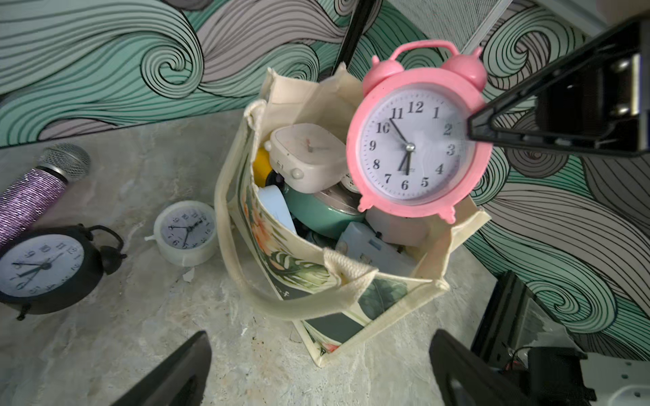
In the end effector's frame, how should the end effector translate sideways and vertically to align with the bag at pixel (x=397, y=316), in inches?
It's 2.6 in to the right and 3.1 in down.
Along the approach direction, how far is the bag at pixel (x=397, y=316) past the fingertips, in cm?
I'd say 7.2 cm.
